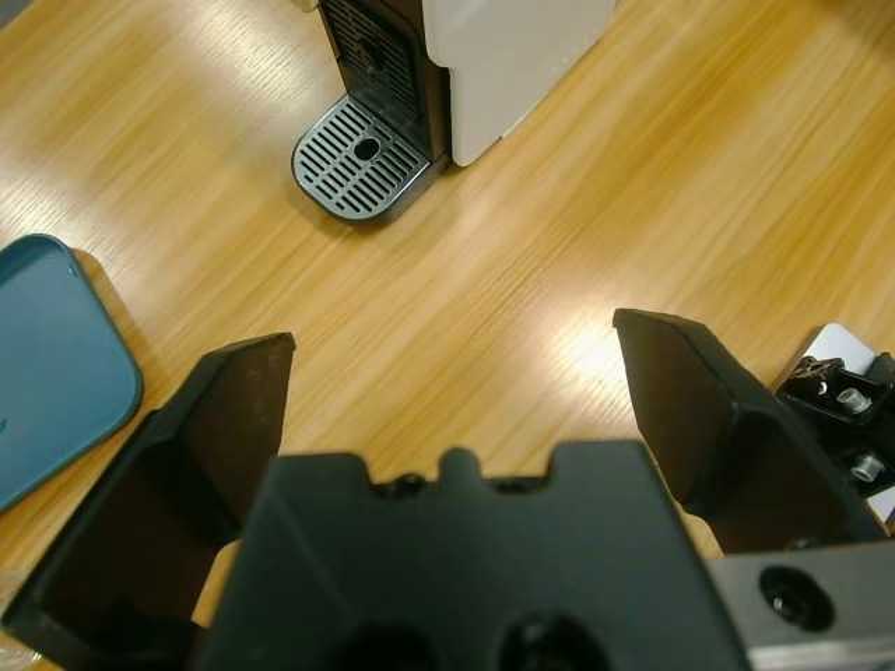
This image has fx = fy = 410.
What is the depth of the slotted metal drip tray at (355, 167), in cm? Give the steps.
Actual span ≈ 7.3 cm
Opposite edges: (321, 203), (387, 126)
Span in pixels = √((387 − 321)² + (203 − 126)²) = 101 px
Depth = focal length × actual span ÷ span in pixels = 410 × 7.3 ÷ 101 = 29.6 cm
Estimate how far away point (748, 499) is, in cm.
7.8
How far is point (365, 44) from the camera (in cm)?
23.3
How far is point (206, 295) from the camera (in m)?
0.306
